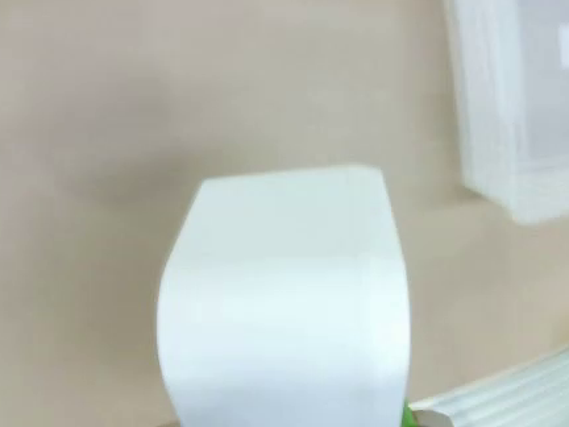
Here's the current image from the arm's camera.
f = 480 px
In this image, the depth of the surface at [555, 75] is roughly 0.335 meters.
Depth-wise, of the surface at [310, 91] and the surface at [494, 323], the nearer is the surface at [310, 91].
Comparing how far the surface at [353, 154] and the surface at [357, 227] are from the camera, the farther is the surface at [353, 154].
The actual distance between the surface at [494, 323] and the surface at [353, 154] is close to 0.198 meters.
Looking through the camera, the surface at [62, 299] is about 0.299 meters away.
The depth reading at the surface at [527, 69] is 0.328 meters.
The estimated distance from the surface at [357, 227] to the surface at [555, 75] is 0.339 meters.
